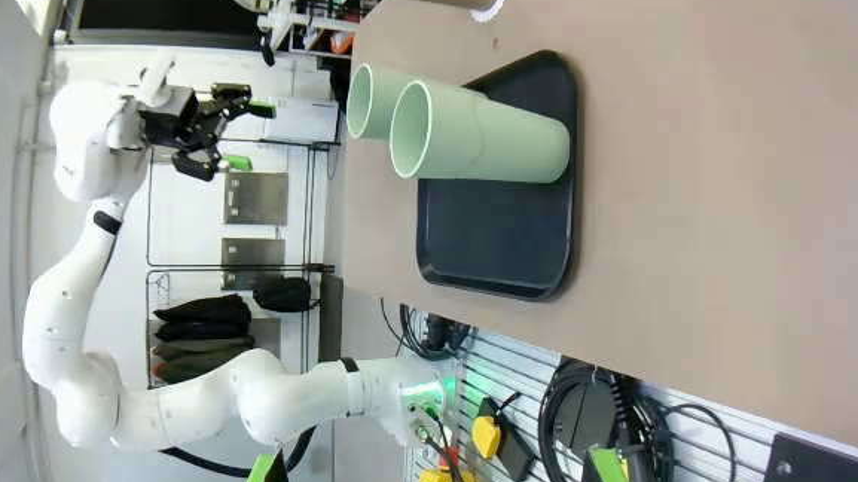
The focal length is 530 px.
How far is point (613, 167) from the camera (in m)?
0.446
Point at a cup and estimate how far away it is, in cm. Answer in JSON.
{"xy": [451, 134], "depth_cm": 42.6}
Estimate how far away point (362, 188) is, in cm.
104.5
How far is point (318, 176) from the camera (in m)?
4.251
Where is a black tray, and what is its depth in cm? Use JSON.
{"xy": [489, 235], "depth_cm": 63.2}
